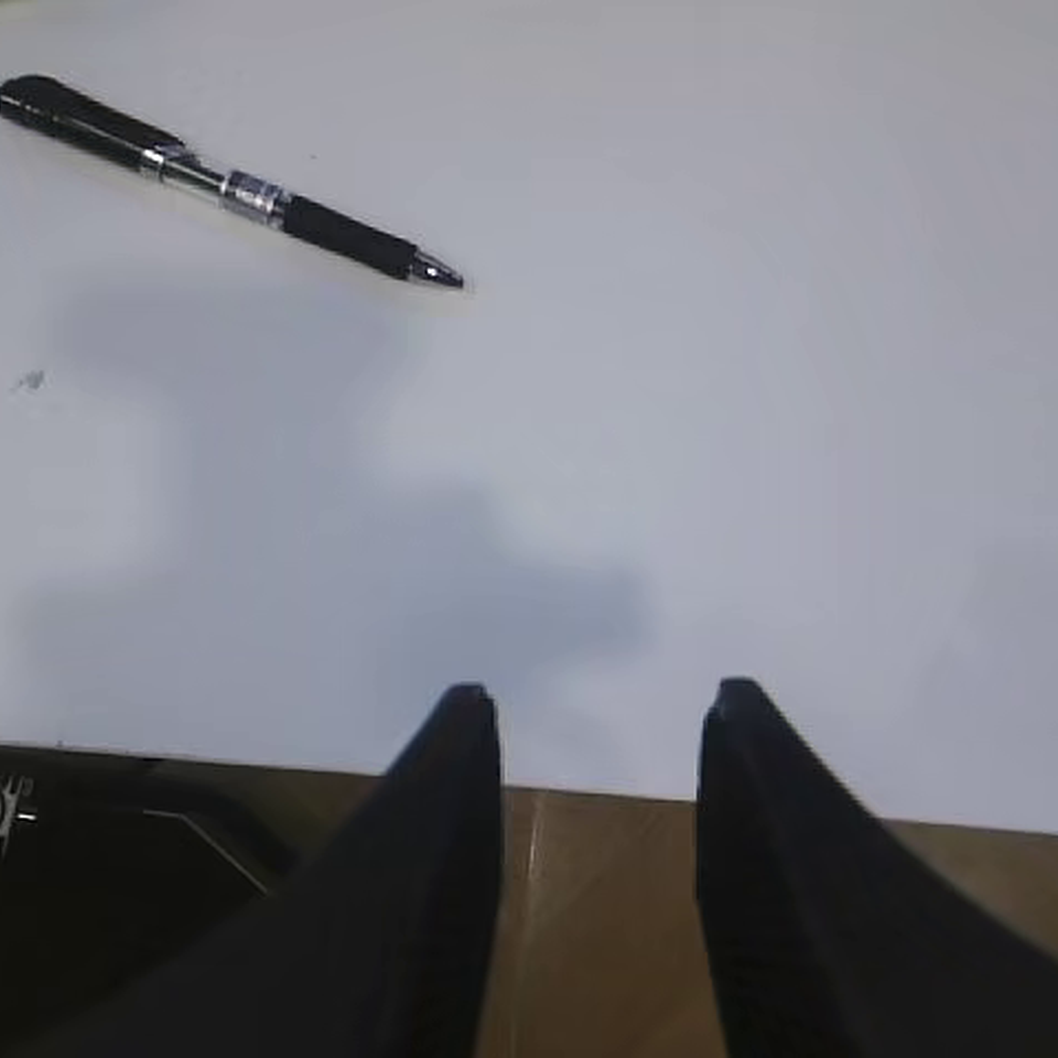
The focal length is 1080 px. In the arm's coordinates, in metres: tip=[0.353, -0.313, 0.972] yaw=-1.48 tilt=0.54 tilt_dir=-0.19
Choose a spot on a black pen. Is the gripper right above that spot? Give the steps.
Black pen: at (31, 100)
Spot straight below the gripper: (476, 635)
Offset right in the picture ≈ -0.124 m
Offset up in the picture ≈ 0.152 m
Picture right, in the arm's axes = (cos(yaw), sin(yaw)) = (cos(-1.48), sin(-1.48)) = (0.091, -0.996)
Picture up, in the arm's axes = (-sin(yaw), cos(yaw)) = (0.996, 0.091)
Move = offset right × picture right + offset up × picture up = -0.124 × (0.091, -0.996) + 0.152 × (0.996, 0.091) = (0.140, 0.137) m
Goal = tip + move = (0.353, -0.313) + (0.140, 0.137) = (0.493, -0.176) m
Length of the move = √(0.140² + 0.137²) = 0.196 m
Lined up (within 0.02 m)? 0.196 ≥ 0.02, so no
